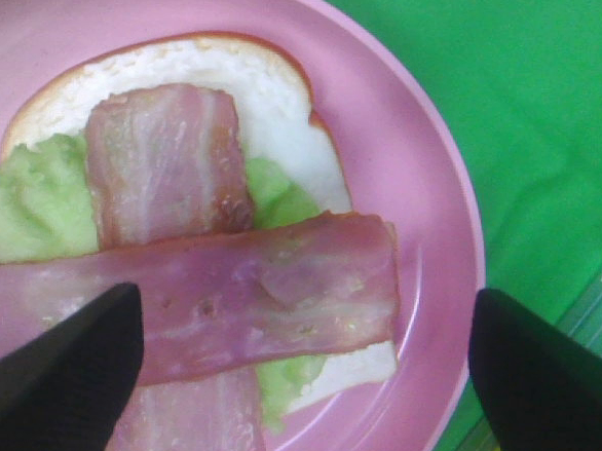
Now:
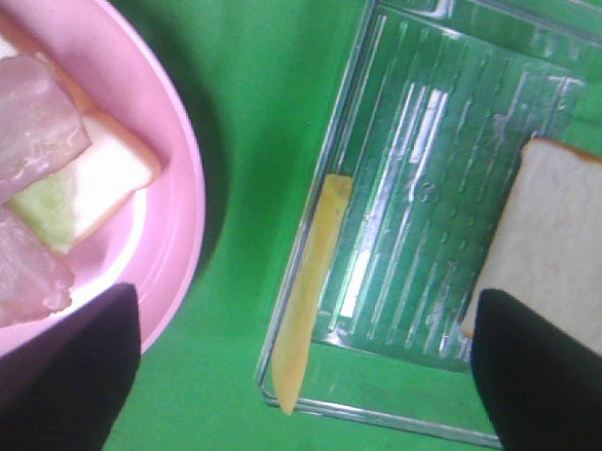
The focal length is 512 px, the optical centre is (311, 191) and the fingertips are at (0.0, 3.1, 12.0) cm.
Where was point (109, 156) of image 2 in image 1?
[379, 354]
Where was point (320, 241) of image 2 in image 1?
out of view
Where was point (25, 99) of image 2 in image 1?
[353, 265]
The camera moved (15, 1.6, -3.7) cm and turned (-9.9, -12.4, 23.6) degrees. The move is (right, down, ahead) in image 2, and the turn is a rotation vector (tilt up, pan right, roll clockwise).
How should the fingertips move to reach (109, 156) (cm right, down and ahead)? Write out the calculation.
In image 1: (379, 354)
Lens distortion: small
Corrected for the turn = (379, 354) rotated by (9.9, 12.4, -23.6) degrees = (535, 206)
Parallax in x = 535 - 109 = 426 px
Pixels from centre = 535 - 311 = 224 px
Depth = (focal length · move right - pixels from centre · move ahead) / parallax = (512 · 15 - 224 · (-3.7)) / 426 = (7680 - (-828.8)) / 426 = 8508.8 / 426 = 20.0 cm
Right of the camera = (x - centre x) · depth / focal length = (109 - 311) · 20.0 / 512 = -7.9 cm
Down from the camera = (y - centre y) · depth / focal length = (156 - 191) · 20.0 / 512 = -1.4 cm
From the fingertips = (right, down, depth) - fingertips = (-7.9, -1.4, 20.0) - (0.0, 3.1, 12.0) = (-7.9, -4.5, 8.0) cm
Between the fingers? no
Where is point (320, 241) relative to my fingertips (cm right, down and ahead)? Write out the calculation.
In image 1: out of view, so can't triangulate
Depth ≈ 18.0 cm
Right of the camera = (x - centre x) · depth / focal length = (320 - 311) · 18.0 / 512 = 0.3 cm
Down from the camera = (y - centre y) · depth / focal length = (241 - 191) · 18.0 / 512 = 1.8 cm
From the fingertips = (right, down, depth) - fingertips = (0.3, 1.8, 18.0) - (0.0, 3.1, 12.0) = (0.3, -1.3, 6.0) cm
Between the fingers? no
